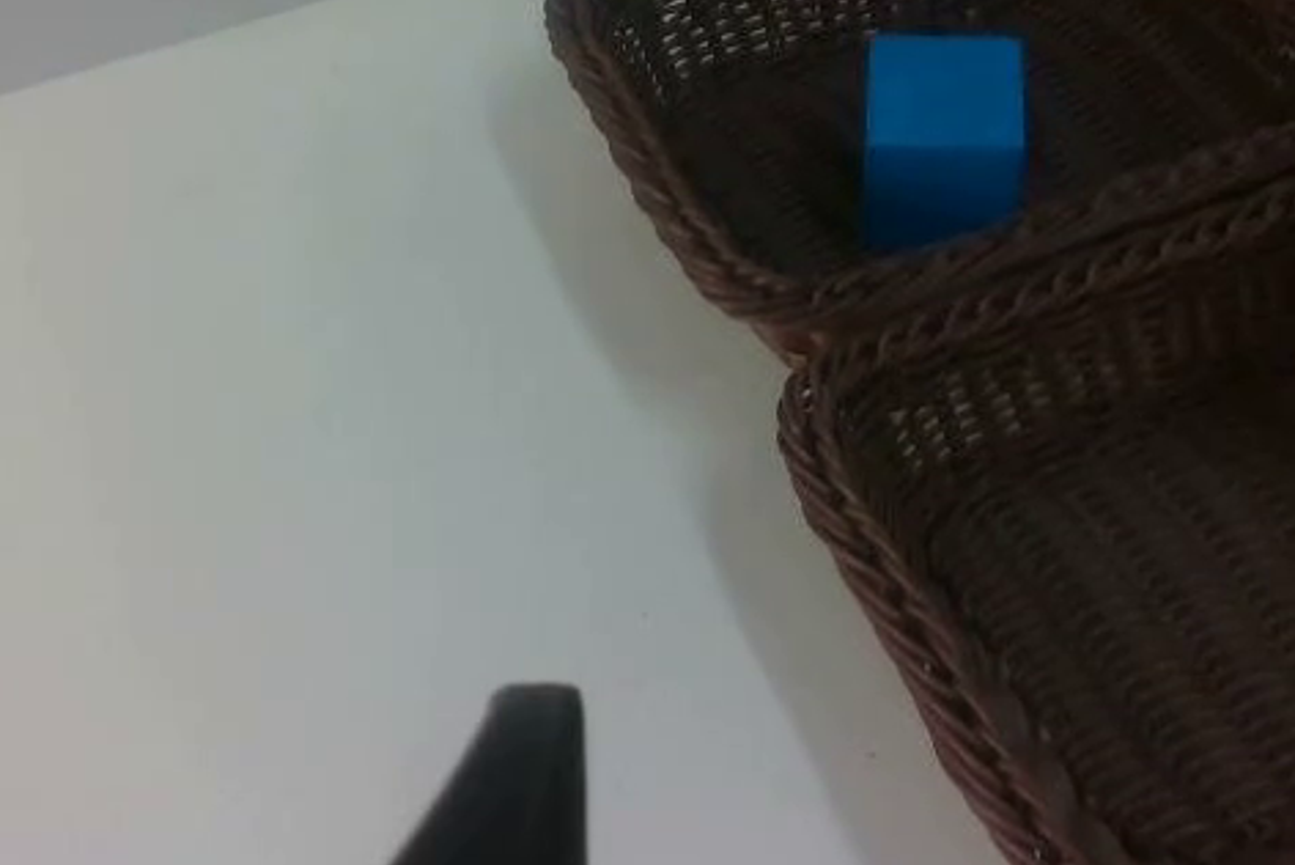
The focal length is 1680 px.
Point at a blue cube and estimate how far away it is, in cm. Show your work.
Pixel: (945, 160)
Edge pixels: (865, 144), (1024, 144)
Apparent size = 1024 − 865 = 159 px
Actual size ≈ 4.9 cm
Depth = focal length × actual size / apparent size = 1680 × 4.9 / 159 = 51.8 cm
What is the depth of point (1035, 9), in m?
0.642
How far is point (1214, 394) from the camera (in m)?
0.521
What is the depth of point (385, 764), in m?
0.478
